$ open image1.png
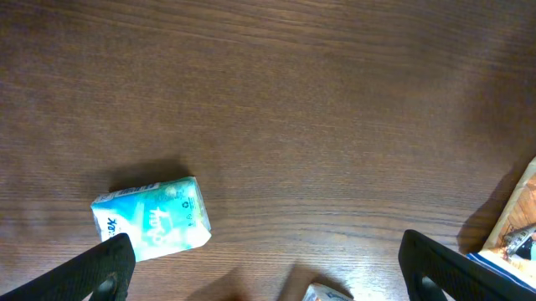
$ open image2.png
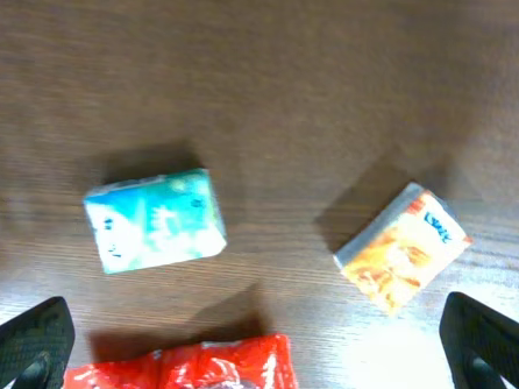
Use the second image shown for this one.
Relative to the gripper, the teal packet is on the left.
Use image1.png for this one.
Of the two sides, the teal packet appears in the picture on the left.
